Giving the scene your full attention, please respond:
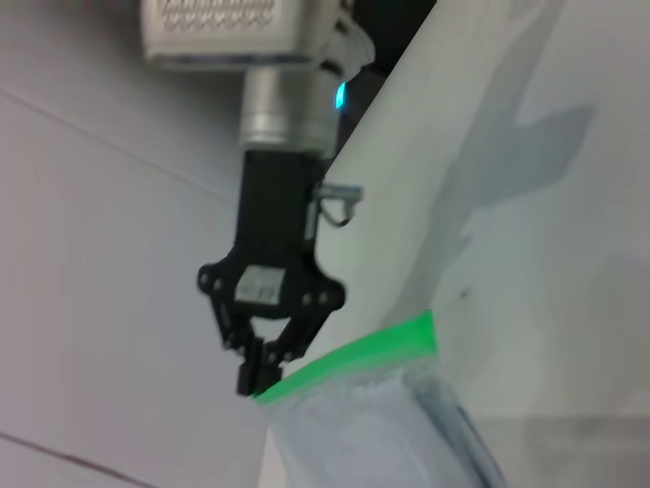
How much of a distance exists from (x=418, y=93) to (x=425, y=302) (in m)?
0.307

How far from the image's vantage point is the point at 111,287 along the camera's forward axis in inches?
24.15

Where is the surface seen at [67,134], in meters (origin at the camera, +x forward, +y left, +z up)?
(0.716, 0.287, 0.129)

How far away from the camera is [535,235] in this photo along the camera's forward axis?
1.035 feet

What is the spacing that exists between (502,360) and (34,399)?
0.386m

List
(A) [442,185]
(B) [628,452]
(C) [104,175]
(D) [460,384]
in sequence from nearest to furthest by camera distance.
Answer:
(B) [628,452] → (D) [460,384] → (A) [442,185] → (C) [104,175]

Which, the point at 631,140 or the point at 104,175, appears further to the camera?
the point at 104,175

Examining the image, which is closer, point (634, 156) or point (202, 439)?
point (634, 156)

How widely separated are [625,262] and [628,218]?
2.2 centimetres

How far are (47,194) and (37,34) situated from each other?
28.0cm

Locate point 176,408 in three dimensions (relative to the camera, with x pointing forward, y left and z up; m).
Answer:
(0.566, 0.129, -0.147)

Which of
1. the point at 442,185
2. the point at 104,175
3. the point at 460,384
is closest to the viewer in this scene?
the point at 460,384

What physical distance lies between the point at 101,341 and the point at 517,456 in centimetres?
42.0

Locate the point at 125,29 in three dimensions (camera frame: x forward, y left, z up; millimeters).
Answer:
(911, 281, 317)

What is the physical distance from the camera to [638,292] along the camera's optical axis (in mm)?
235

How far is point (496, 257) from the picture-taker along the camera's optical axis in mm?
340

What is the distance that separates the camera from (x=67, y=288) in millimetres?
585

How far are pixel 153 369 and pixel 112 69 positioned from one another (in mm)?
450

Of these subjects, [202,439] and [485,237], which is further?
[202,439]

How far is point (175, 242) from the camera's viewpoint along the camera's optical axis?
27.50 inches

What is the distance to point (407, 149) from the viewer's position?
578 mm

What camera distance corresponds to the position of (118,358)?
568 mm

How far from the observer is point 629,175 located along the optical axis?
0.271 meters
